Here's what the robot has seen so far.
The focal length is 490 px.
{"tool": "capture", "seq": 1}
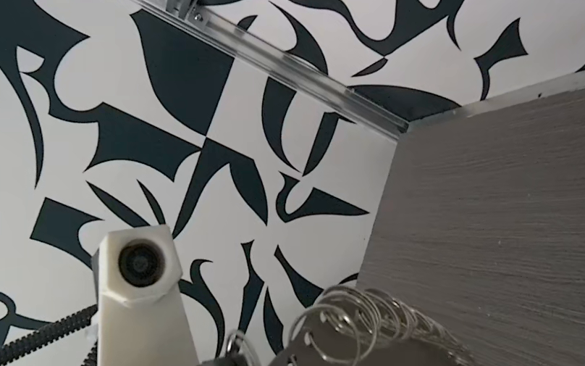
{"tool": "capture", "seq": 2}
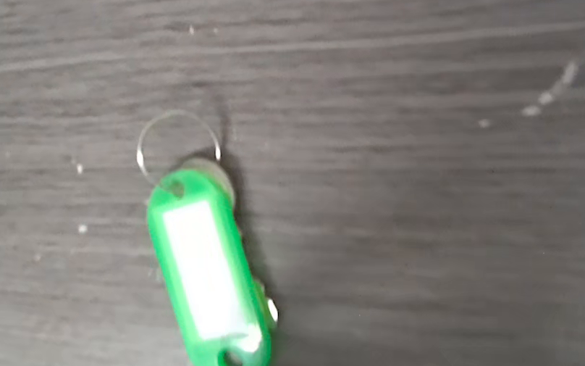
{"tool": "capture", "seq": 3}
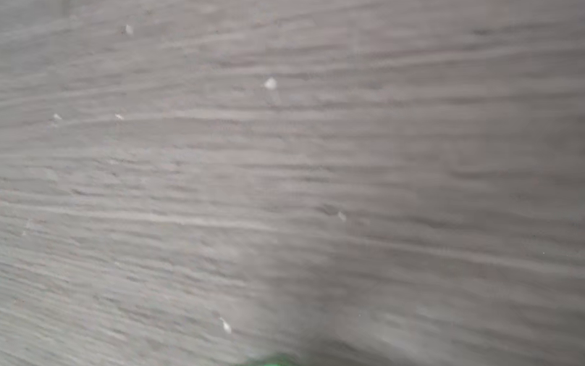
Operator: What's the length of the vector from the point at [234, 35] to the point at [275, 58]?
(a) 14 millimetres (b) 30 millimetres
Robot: a
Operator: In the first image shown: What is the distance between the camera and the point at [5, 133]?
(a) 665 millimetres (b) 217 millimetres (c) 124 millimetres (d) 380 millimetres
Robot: a
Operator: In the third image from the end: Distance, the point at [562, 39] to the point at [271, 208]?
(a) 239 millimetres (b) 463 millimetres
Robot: b
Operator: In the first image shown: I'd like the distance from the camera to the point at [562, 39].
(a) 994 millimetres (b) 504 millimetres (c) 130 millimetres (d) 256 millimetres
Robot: b
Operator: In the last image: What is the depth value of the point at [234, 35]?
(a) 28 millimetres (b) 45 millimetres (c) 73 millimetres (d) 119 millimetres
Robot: d
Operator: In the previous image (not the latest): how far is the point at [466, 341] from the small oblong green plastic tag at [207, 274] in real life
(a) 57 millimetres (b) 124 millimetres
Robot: a
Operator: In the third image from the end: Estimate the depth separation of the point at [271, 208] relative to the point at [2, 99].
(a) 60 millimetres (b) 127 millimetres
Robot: b
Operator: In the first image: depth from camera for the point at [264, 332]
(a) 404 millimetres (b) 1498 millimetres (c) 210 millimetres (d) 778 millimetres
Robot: d
